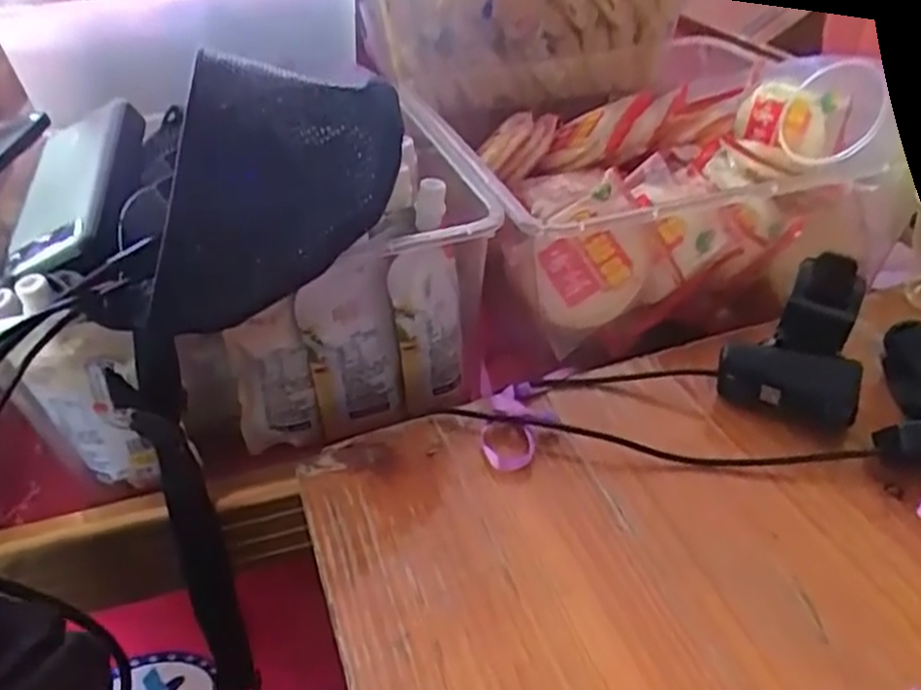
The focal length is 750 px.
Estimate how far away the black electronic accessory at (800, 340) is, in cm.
41.3
